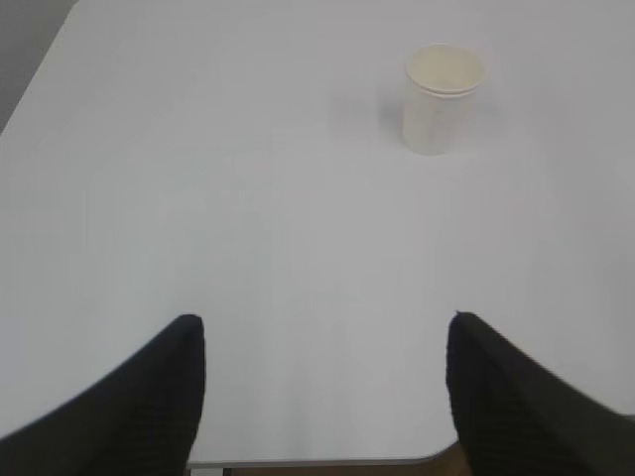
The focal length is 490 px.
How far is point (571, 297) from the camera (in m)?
0.385
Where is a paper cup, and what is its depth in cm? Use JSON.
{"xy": [444, 73], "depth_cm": 46.6}
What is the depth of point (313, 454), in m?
0.310
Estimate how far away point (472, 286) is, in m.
0.389
